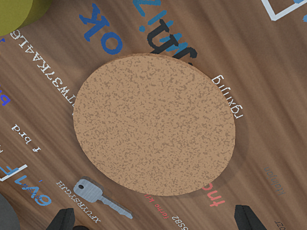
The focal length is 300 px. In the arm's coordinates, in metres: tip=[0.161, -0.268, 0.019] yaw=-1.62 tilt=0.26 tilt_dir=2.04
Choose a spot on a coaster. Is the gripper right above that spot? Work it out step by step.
Coaster: at (154, 124)
Spot straight below the gripper: (175, 135)
Gap right in the image ~ -0.011 m
Gap up in the image ~ 0.005 m
Image right, in the arm's axes = (cos(yaw), sin(yaw)) = (cos(-1.62), sin(-1.62)) = (-0.049, -0.999)
Image up, in the arm's axes = (-sin(yaw), cos(yaw)) = (0.999, -0.049)
Move = gap right * image right + gap up * image up = -0.011 * (-0.049, -0.999) + 0.005 * (0.999, -0.049) = (0.006, 0.011) m
Goal = tip + move = (0.161, -0.268) + (0.006, 0.011) = (0.167, -0.257) m
Length of the move = sqrt(0.006**2 + 0.011**2) = 0.013 m
Lined up (within 0.02 m)? 0.013 < 0.02, so yes
